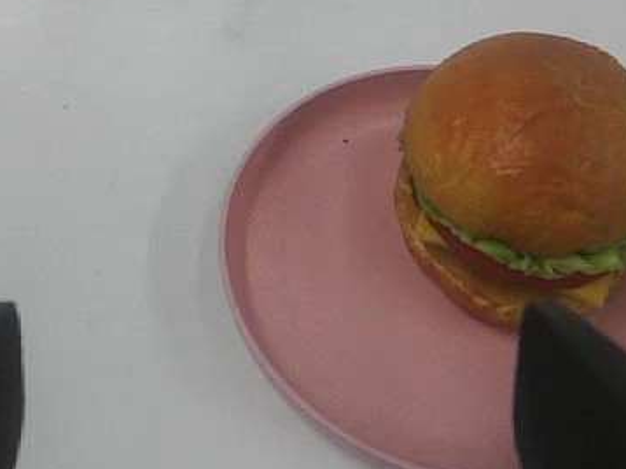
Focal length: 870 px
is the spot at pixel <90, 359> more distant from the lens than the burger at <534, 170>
yes

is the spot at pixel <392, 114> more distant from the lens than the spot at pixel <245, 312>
yes

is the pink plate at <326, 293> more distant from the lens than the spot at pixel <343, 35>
no

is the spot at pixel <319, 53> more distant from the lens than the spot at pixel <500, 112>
yes

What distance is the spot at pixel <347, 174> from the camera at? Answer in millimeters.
431 mm

